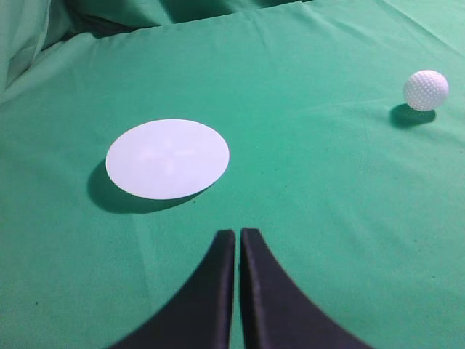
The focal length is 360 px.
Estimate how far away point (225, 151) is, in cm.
35.3
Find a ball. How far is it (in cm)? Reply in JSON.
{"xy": [426, 90], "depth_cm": 34.5}
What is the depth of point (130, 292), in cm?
25.0
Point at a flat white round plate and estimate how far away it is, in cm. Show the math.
Position in the image: (168, 158)
Edge pixels: (105, 163), (230, 155)
Size in pixels = sqrt((230 - 105)^2 + (163 - 155)^2) = 125 px
Actual size ≈ 11.9 cm
Depth = focal length * actual size / size in pixels = 360 * 11.9 / 125 = 34.3 cm
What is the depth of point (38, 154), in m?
0.387
